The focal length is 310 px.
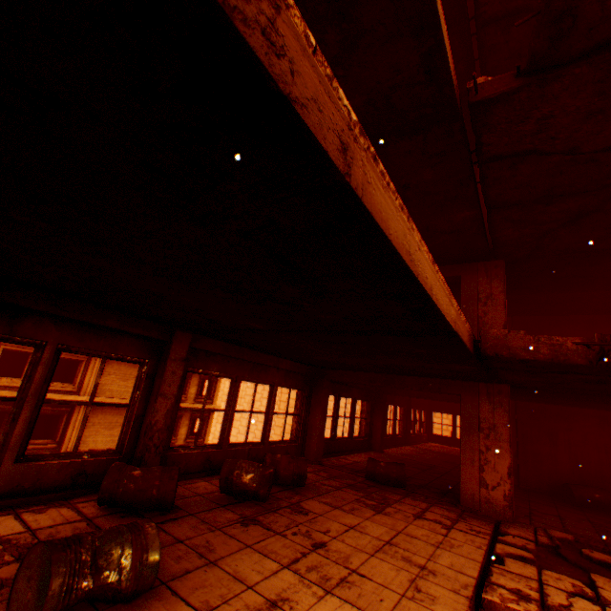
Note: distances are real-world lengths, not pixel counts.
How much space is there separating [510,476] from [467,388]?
1839 mm

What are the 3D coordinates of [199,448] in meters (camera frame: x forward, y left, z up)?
(6.17, 2.15, -2.88)

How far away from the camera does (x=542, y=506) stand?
301 inches

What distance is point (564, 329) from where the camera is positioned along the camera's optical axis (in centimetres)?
1038

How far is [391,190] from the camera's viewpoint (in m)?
1.69

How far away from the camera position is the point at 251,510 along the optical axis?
15.5ft

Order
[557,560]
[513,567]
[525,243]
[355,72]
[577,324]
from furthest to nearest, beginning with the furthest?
[577,324] → [525,243] → [557,560] → [513,567] → [355,72]

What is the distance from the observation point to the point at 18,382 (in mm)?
15945

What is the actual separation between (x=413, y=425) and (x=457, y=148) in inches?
681

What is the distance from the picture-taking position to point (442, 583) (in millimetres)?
3465

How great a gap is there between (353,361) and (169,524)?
167 inches

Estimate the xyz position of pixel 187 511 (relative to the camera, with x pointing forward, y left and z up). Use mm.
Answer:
(4340, 1675, -2923)

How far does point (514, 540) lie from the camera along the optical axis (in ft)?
16.5

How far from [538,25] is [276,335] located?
4.77 metres

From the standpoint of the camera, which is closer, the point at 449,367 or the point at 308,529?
the point at 308,529

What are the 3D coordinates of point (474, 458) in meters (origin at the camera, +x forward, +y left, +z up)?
(6.60, -3.66, -3.31)

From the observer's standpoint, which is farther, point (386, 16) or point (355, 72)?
point (355, 72)

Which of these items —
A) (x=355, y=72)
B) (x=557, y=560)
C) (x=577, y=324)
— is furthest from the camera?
(x=577, y=324)

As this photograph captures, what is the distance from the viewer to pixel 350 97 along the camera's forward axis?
4.06 metres

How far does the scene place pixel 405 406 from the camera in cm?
1700

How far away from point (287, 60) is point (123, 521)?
4962mm

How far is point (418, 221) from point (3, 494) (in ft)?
25.9

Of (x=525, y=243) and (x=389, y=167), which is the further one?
(x=525, y=243)
